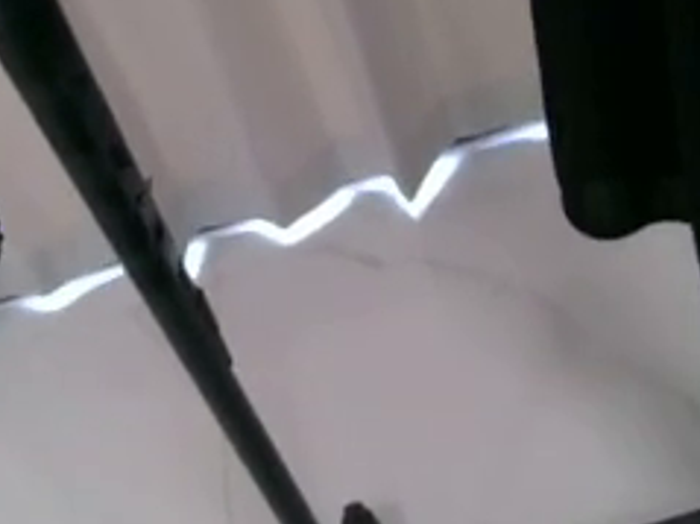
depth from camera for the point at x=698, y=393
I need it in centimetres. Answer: 102.6 centimetres
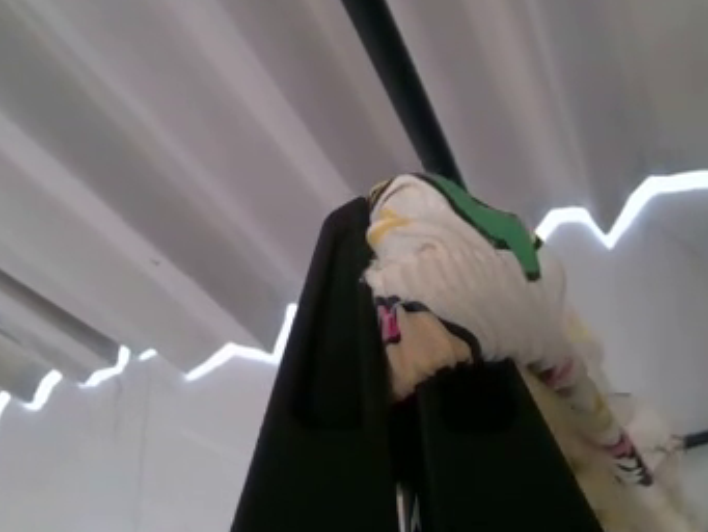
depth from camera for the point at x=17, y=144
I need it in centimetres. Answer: 114.8 centimetres
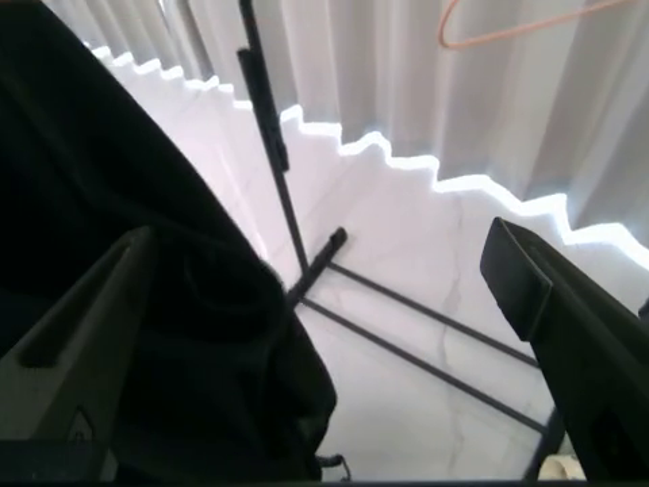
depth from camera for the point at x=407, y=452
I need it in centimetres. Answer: 102.4 centimetres
